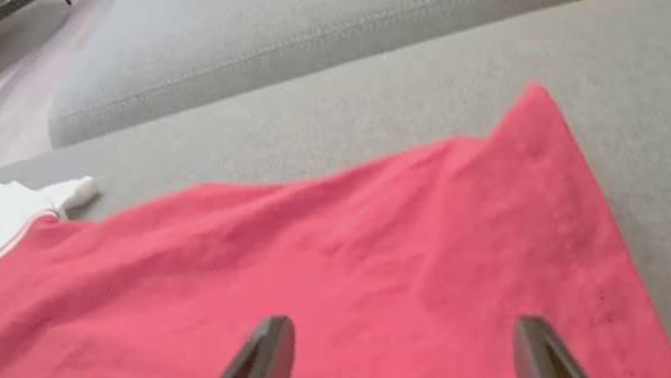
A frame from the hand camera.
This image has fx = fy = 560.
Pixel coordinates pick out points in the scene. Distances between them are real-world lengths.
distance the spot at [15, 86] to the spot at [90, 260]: 1.928 m
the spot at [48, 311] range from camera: 0.255 m
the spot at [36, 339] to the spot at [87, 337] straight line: 0.030 m
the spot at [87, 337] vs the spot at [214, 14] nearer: the spot at [87, 337]
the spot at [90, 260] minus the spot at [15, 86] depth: -1.675 m
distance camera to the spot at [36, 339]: 0.252 m
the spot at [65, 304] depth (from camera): 0.254 m
